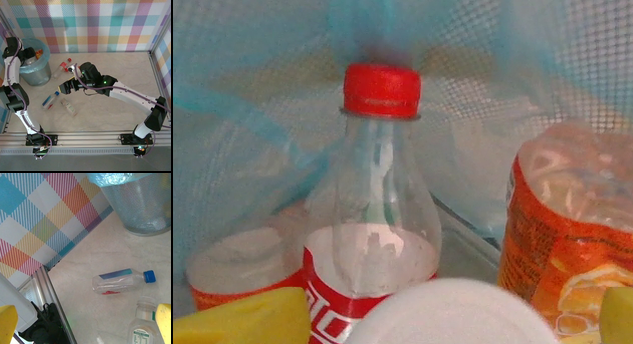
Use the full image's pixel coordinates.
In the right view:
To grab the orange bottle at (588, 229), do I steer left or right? Right.
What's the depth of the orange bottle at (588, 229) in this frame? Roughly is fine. 127 mm.
